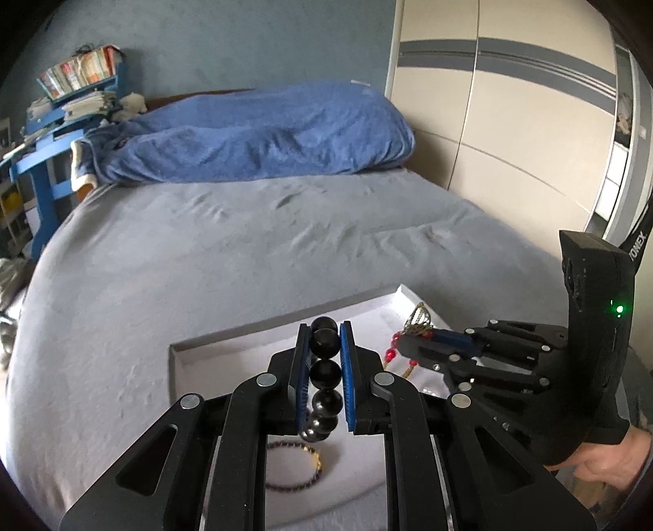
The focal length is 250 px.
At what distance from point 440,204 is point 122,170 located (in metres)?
1.078

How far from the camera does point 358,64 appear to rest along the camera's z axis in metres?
1.410

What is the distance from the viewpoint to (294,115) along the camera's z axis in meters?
0.883

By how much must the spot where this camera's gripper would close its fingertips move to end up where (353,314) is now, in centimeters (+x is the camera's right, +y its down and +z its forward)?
(3.4, 2.1, 18.1)

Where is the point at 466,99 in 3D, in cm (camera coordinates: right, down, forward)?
(83.3, -101.6, 107.6)

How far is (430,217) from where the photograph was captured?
24.75 inches

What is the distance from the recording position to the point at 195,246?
41.6 cm

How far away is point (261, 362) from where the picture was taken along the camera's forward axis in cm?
24.9

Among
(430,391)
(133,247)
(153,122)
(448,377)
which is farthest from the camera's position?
(153,122)

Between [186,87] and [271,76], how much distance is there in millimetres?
553

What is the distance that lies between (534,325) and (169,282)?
451 mm

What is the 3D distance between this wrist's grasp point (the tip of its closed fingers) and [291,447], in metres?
0.133

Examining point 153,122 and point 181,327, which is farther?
point 153,122

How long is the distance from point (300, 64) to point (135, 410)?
188.5 cm

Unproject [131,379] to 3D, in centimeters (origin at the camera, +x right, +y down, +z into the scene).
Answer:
(-21.8, 12.1, 19.7)

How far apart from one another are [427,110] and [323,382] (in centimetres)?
184.0

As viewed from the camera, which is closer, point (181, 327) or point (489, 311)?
point (181, 327)

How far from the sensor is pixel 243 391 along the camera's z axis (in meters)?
0.071

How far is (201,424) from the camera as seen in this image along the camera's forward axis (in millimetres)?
59

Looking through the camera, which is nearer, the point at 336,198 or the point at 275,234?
the point at 275,234

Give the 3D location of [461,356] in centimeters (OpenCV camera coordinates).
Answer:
(8.6, 5.5, 13.8)

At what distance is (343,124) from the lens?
0.871 meters

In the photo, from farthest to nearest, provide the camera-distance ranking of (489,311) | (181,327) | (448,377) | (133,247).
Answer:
(133,247)
(489,311)
(181,327)
(448,377)

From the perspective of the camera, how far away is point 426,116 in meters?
1.397

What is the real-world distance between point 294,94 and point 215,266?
3.214ft

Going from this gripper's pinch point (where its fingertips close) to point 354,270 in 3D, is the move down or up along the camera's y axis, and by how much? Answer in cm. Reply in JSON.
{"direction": "up", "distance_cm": 3.4}

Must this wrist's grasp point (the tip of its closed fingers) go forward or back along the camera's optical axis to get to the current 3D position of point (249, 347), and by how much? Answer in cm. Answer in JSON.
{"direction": "forward", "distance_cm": 12.7}
